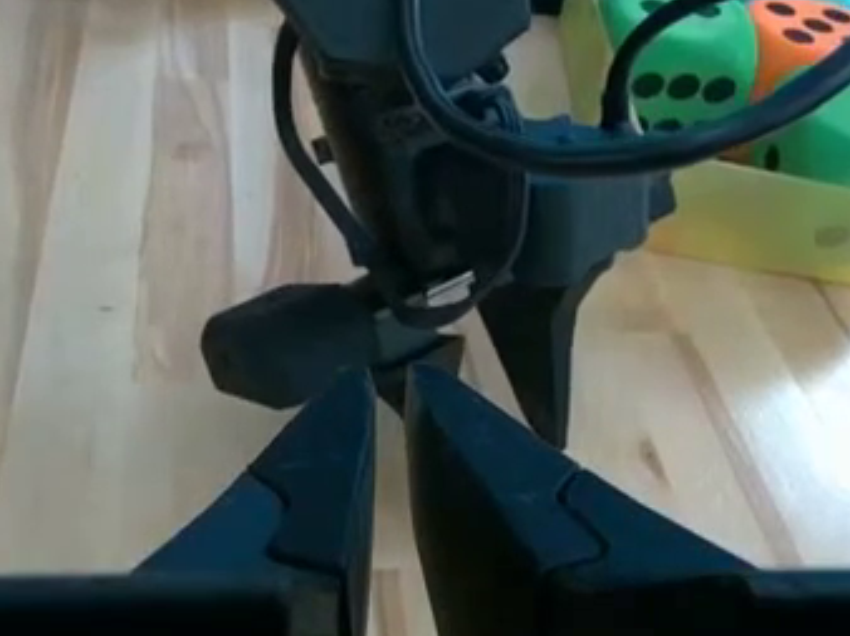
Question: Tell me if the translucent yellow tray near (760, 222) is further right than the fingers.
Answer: Yes

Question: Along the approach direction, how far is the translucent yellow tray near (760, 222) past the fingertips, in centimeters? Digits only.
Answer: 29.5

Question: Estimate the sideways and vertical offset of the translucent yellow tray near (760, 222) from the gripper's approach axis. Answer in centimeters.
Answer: right: 20.5 / down: 6.4

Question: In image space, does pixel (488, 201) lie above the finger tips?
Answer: Yes

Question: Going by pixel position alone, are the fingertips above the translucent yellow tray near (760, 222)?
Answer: No

